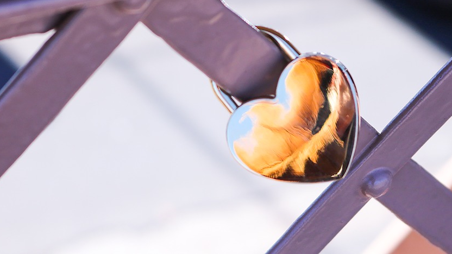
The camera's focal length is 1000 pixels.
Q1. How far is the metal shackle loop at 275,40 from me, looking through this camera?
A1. Roughly 14.3 in.

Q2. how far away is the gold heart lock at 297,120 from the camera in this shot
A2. Roughly 14.3 in.

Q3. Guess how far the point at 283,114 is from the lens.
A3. Roughly 14.2 in.

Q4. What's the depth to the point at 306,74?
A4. Roughly 14.2 in.

